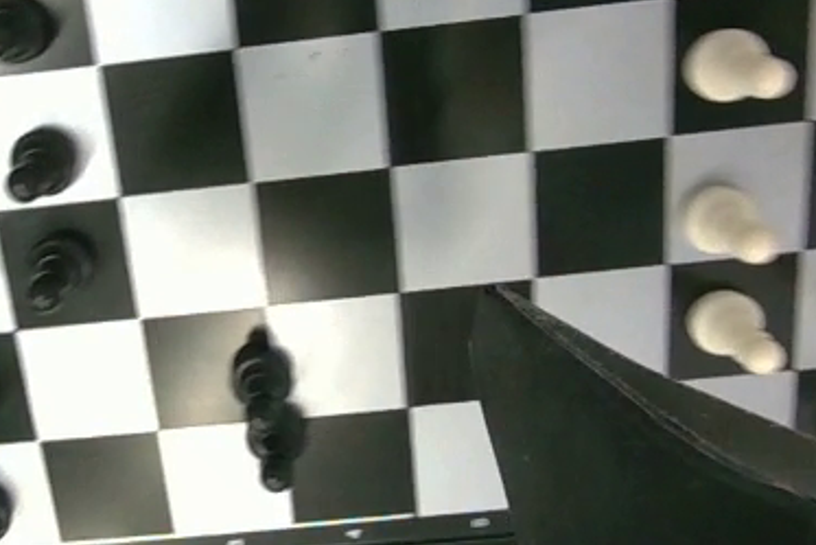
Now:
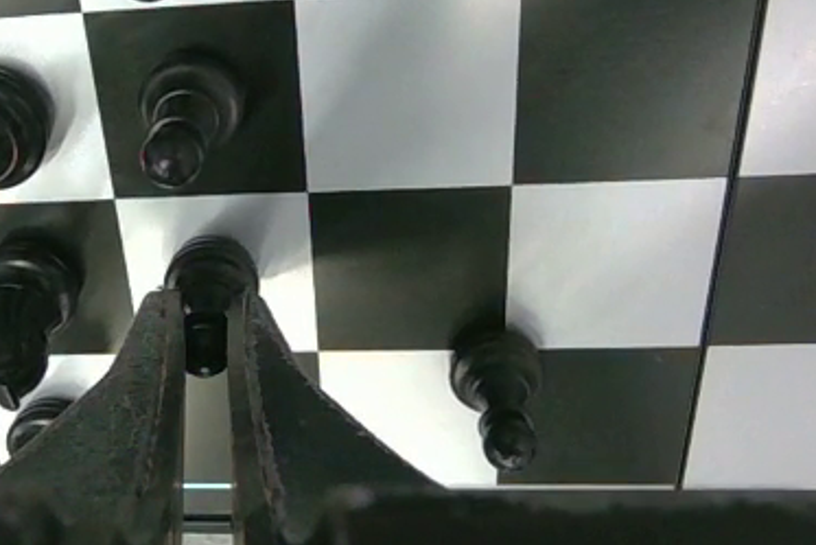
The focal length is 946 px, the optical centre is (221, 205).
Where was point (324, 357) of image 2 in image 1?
[164, 434]
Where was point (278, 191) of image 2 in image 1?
[122, 319]
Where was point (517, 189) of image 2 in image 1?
[269, 308]
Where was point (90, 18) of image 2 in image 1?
out of view
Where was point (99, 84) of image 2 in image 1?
[2, 255]
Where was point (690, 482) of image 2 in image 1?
[422, 510]
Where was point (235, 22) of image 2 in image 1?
[83, 213]
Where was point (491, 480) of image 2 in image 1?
[289, 520]
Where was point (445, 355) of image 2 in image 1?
[242, 426]
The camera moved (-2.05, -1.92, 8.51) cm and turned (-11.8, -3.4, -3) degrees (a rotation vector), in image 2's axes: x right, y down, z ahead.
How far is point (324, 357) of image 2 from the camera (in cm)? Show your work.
Match in image 1: (164, 434)
Lens distortion: small
Without the rotation = (164, 434) rotated by (11.8, 3.4, 3) degrees = (215, 233)
Disparity in y = 233 - 357 = -124 px
Pixels from centre = 233 - 205 = 28 px
Depth = (focal length × move down - pixels from centre × move ahead) / disparity = (946 × (-1.92) - 28 × 8.51) / (-124) = (-1816.32 - 238.28) / (-124) = -2054.6 / (-124) = 16.6 cm
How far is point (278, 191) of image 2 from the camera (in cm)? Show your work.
Match in image 1: (122, 319)
Lens distortion: small
Without the rotation = (122, 319) rotated by (11.8, 3.4, 3) degrees = (178, 120)
Disparity in x = 178 - 278 = -100 px
Pixels from centre = 178 - 221 = -43 px
Depth = (focal length × move right - pixels from centre × move ahead) / disparity = (946 × (-2.05) - (-43) × 8.51) / (-100) = (-1939.3 - (-365.93)) / (-100) = -1573.37 / (-100) = 15.7 cm
